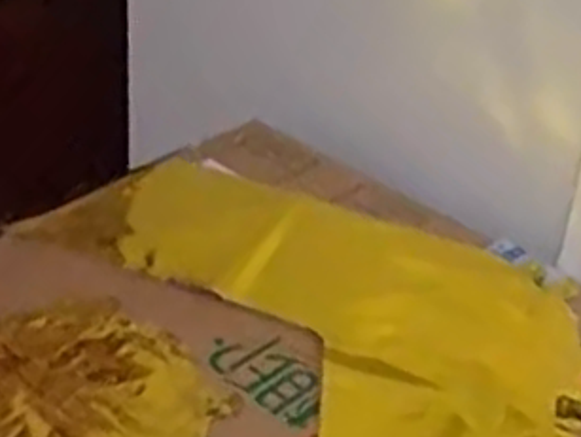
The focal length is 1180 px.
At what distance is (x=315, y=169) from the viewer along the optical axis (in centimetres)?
82.2

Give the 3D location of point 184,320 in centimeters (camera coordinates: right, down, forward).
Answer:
(-6.0, 5.8, 66.5)

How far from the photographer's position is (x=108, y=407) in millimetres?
604

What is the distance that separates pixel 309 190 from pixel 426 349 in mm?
174

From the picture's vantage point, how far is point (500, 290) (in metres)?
0.710

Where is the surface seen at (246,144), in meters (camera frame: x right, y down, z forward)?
(-0.031, -0.052, 0.839)

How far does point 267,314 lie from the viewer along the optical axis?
67.5 cm

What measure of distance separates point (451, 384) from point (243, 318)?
0.123 metres

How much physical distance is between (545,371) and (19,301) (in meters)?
0.295

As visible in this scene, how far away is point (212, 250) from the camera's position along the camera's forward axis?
718 millimetres

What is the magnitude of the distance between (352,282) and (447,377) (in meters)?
0.091

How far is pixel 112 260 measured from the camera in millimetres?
710

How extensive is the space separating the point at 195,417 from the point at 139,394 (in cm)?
3.5

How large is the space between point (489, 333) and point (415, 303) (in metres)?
0.046

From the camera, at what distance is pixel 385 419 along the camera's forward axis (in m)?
0.604

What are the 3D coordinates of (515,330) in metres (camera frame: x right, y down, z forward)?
(0.127, 0.063, 0.677)

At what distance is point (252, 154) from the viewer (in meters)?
0.824

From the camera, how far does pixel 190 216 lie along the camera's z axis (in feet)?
2.466
